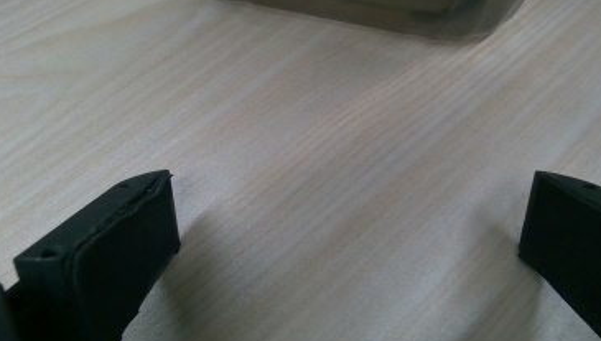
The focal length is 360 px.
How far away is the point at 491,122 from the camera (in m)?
0.112

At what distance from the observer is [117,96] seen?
0.123 meters

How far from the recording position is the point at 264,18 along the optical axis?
0.136 metres

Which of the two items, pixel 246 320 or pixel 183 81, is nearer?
pixel 246 320

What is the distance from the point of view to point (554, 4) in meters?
0.133

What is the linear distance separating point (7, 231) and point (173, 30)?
84mm

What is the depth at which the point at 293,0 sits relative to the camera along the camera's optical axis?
0.139m

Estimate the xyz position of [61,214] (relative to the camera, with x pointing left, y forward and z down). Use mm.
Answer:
(69, 105, 13)

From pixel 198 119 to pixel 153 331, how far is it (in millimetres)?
63

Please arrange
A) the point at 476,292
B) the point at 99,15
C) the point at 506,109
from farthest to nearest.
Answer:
the point at 99,15 > the point at 506,109 > the point at 476,292

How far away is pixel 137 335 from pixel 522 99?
13.4 centimetres

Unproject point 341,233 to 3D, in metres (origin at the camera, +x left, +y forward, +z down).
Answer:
(-0.012, 0.099, 0.017)

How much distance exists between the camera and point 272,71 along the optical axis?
125 mm

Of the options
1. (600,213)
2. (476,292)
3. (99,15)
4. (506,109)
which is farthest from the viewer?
(99,15)

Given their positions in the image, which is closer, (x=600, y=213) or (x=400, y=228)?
(x=600, y=213)

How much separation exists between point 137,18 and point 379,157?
0.348 feet

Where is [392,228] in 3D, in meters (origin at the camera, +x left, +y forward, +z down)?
(-0.026, 0.099, 0.016)

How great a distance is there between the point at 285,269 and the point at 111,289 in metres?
0.043

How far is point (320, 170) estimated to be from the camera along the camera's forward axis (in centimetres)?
10.8

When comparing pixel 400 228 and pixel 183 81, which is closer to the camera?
pixel 400 228

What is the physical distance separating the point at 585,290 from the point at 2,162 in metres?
0.158

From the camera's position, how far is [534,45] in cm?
12.5

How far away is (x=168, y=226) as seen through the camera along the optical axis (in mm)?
83
